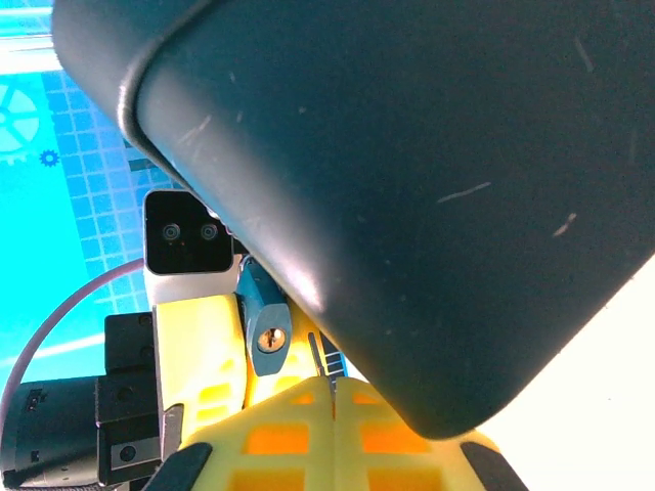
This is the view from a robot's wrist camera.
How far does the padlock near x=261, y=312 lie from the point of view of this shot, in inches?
4.4
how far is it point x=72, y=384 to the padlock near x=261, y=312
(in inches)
7.1
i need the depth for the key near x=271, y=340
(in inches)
4.6
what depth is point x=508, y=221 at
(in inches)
2.1
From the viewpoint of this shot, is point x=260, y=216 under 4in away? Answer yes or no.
yes
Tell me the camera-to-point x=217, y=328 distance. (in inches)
4.8
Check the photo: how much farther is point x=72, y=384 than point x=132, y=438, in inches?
2.3
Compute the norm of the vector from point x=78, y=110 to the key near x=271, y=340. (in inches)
30.5
